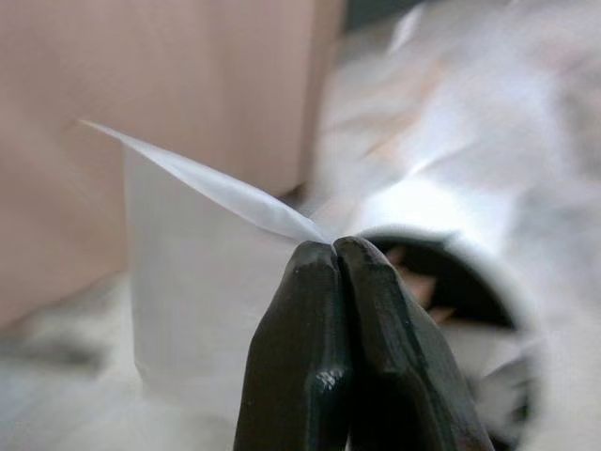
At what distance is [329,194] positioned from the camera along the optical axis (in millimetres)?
783

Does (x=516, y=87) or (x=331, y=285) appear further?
(x=516, y=87)

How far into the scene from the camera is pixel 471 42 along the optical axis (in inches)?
35.31

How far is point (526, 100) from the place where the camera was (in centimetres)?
86.0

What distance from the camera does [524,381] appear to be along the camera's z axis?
1.257 feet

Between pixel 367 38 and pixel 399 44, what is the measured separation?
0.250 feet

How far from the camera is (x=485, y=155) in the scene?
0.820 meters

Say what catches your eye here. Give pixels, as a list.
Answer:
- thin white sheet [189,283]

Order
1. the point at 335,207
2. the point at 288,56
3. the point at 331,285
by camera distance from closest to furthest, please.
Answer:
1. the point at 331,285
2. the point at 288,56
3. the point at 335,207

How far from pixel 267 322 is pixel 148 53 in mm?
279

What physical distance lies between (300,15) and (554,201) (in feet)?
2.417

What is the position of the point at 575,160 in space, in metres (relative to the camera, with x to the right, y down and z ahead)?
(0.597, -0.148, 0.832)

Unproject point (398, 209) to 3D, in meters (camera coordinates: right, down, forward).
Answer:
(0.193, -0.037, 0.780)

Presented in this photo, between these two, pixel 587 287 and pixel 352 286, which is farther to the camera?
pixel 587 287

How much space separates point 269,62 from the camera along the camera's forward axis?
14.12 inches

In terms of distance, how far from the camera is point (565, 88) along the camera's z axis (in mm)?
875

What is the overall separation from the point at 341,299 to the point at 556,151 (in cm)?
95.8

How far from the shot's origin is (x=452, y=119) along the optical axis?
0.836m
